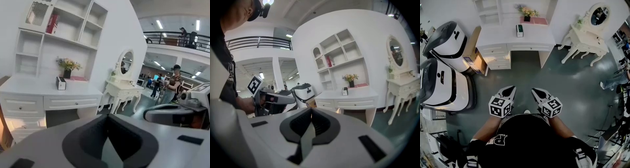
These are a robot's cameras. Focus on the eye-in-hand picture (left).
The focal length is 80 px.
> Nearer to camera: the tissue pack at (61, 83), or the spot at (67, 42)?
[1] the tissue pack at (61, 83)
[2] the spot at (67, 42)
1
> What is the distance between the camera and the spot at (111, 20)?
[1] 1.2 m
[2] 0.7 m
1
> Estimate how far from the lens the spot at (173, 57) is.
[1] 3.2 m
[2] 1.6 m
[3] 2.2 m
1
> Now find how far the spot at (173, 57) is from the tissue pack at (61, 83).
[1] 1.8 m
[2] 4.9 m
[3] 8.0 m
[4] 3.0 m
2
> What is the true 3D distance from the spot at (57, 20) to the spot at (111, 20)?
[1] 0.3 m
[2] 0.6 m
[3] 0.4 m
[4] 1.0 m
4
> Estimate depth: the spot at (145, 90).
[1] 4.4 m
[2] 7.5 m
1
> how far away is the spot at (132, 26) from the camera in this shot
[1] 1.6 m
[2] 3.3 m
1
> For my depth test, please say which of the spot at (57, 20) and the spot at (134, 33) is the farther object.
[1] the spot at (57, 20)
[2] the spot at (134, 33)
2
